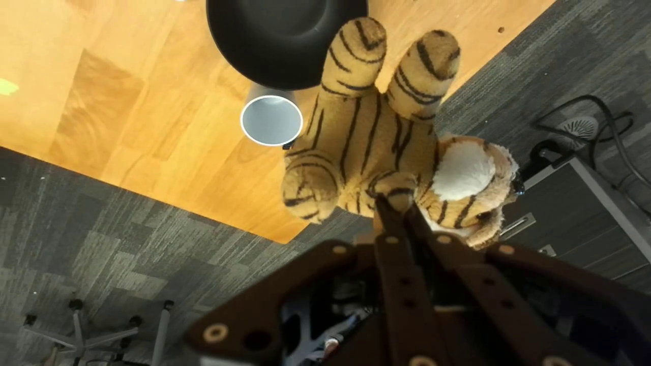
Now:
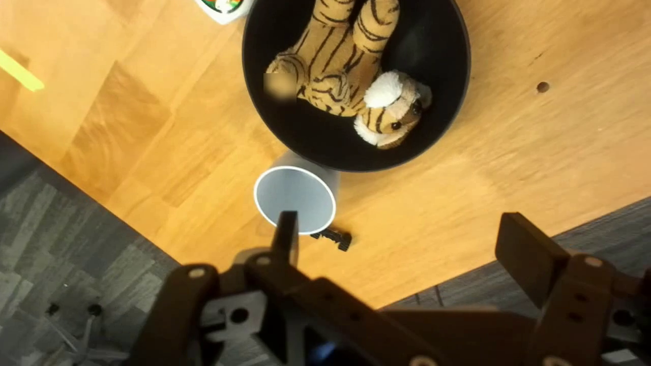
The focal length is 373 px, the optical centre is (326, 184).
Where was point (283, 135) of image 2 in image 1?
[250, 74]
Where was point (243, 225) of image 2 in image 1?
[227, 158]
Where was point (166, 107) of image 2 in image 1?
[138, 77]
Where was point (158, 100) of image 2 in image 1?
[130, 73]
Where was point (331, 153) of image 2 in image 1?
[287, 79]
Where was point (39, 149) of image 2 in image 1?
[24, 146]
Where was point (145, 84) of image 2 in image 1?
[116, 63]
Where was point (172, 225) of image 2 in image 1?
[165, 177]
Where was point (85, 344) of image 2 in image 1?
[79, 338]
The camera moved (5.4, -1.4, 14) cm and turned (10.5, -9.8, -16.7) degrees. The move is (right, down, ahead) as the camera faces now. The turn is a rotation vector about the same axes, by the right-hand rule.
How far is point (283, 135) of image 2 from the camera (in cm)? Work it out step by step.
In image 1: (250, 74)
Lens distortion: small
Without the rotation = (250, 74) rotated by (-10.5, 9.8, 16.7) degrees = (339, 138)
Disparity in x = 339 - 283 = 56 px
Pixels from centre = 339 - 326 = 13 px
Depth = (focal length * move right - pixels from centre * move ahead) / disparity = (373 * 5.4 - 13 * 14) / 56 = (2014.2 - 182) / 56 = 1832.2 / 56 = 32.7 cm
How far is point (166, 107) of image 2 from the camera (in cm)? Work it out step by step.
In image 1: (138, 77)
Lens distortion: small
Without the rotation = (138, 77) rotated by (-10.5, 9.8, 16.7) degrees = (242, 116)
Disparity in x = 242 - 166 = 76 px
Pixels from centre = 242 - 326 = -84 px
Depth = (focal length * move right - pixels from centre * move ahead) / disparity = (373 * 5.4 - (-84) * 14) / 76 = (2014.2 - (-1176)) / 76 = 3190.2 / 76 = 42.0 cm
